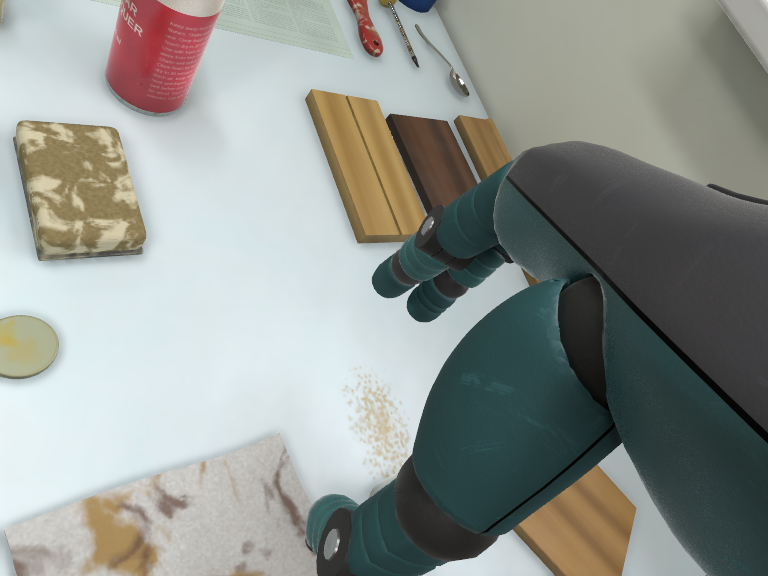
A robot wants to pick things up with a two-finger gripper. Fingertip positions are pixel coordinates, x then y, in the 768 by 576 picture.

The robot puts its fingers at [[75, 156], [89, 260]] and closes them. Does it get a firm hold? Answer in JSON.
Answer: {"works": false, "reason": "finger_hits_object"}

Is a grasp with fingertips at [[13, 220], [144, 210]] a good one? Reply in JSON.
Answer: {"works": true}

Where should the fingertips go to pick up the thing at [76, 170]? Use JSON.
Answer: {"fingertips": [[6, 195], [142, 194]]}

